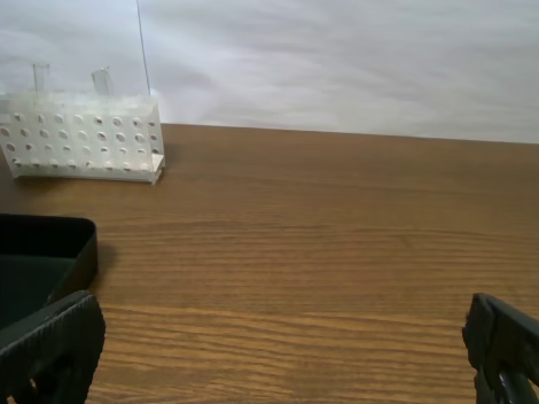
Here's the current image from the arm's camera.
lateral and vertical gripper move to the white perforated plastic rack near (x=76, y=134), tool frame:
24.7 cm to the left and 6.4 cm down
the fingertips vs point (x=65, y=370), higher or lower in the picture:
higher
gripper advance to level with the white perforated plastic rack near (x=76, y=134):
34.1 cm
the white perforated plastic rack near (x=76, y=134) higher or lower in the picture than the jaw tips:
higher
